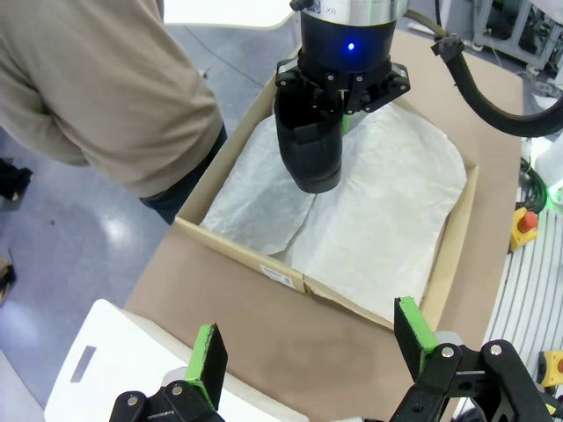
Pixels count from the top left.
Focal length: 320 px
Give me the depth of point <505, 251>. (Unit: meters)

0.48 meters

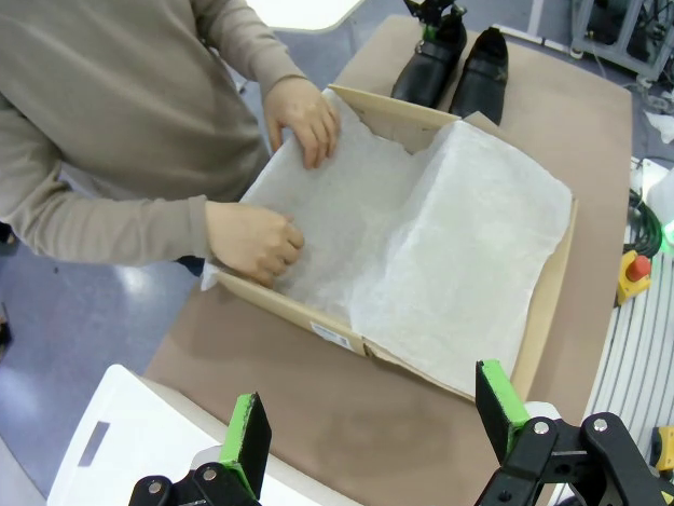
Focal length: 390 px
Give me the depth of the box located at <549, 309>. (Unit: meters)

0.40 meters

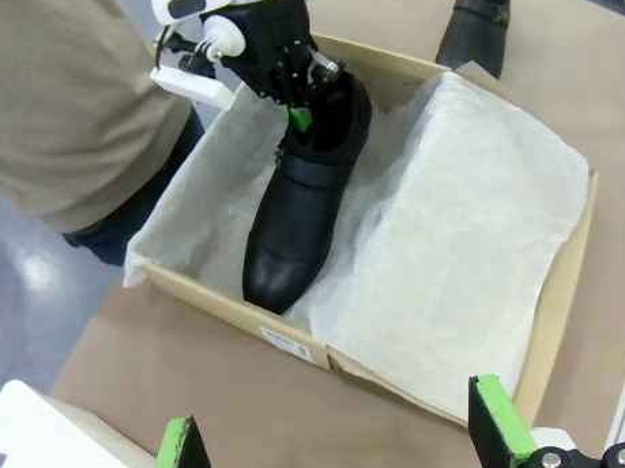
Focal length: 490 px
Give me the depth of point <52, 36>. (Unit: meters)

0.44 meters

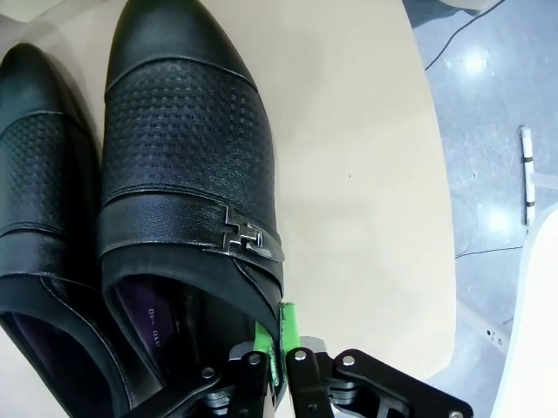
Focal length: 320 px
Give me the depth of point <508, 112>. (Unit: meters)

0.92 meters

